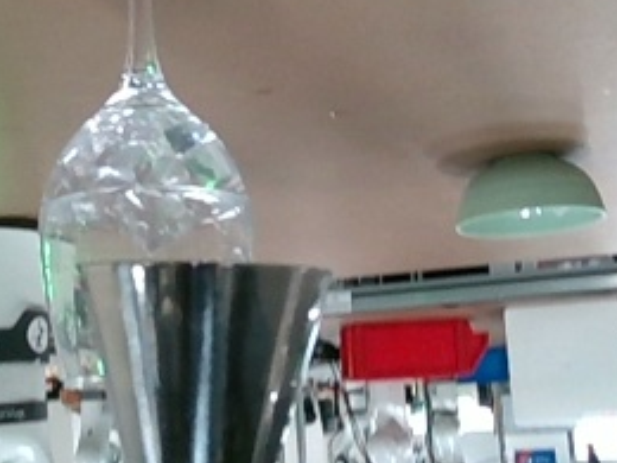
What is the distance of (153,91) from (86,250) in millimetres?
64

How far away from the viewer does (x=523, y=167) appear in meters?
0.81

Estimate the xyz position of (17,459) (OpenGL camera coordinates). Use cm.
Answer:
(-29.9, -23.4, -92.4)

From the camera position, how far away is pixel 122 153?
0.32 metres

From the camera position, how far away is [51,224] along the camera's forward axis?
1.068ft

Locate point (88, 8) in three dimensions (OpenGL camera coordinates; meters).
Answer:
(-0.114, 0.115, -0.471)

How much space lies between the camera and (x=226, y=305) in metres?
0.13

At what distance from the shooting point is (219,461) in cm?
13.5

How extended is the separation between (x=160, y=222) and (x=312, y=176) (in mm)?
555

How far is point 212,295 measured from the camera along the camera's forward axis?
0.432ft

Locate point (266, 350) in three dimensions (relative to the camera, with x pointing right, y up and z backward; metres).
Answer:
(-0.006, -0.018, -0.136)

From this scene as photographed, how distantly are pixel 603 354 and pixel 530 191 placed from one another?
1.50 m

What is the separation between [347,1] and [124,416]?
15.07 inches

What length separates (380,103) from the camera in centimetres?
66.0

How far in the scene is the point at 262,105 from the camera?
2.118 ft

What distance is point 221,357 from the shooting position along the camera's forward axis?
0.13 m
